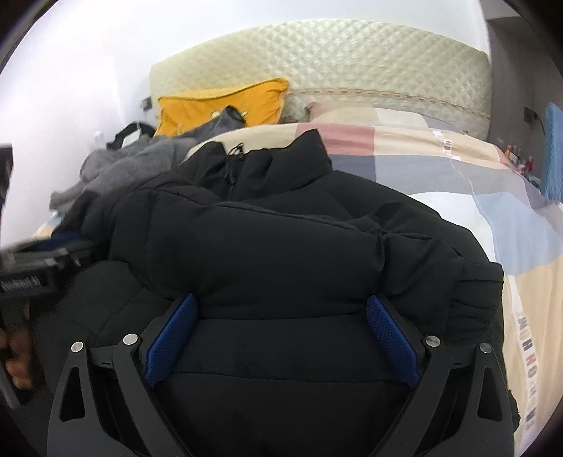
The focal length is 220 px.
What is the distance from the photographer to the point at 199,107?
752 mm

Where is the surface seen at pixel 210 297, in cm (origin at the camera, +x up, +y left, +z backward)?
(-3.4, 3.7, -10.8)

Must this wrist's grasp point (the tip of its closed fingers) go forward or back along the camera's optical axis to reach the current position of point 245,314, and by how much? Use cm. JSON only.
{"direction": "back", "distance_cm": 2.3}

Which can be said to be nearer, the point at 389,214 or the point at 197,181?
the point at 389,214

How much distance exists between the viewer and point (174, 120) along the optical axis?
2.579 ft

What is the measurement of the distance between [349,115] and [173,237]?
2.071ft

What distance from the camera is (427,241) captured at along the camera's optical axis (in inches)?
4.03

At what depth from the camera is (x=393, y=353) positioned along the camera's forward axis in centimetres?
7.3

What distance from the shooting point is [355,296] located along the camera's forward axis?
0.343 feet

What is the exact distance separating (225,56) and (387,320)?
3.528ft

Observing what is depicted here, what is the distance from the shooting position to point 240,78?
75.4cm

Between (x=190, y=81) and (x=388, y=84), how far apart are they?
2.952 ft

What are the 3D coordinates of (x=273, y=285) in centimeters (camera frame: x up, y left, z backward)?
(-2.5, 0.3, -10.2)

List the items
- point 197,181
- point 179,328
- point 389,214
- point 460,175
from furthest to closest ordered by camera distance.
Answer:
point 460,175
point 197,181
point 389,214
point 179,328

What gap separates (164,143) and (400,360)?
0.570 meters

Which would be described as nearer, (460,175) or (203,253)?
(203,253)

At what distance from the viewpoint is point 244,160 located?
0.901 feet

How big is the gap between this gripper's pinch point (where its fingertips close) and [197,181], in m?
0.193

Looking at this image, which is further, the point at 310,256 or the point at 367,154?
the point at 367,154

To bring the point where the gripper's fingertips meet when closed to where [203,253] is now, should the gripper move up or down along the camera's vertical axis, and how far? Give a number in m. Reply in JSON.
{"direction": "up", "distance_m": 0.026}

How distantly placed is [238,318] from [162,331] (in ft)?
0.141

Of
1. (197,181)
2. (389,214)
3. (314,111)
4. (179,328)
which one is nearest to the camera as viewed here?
(179,328)

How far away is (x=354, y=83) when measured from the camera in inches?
26.12

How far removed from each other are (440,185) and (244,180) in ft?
1.027

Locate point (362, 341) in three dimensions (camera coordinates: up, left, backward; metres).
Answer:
(-0.051, -0.040, -0.089)

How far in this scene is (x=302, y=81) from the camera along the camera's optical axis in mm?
714

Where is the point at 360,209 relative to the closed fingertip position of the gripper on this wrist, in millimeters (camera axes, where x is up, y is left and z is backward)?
(59, -73, -57)
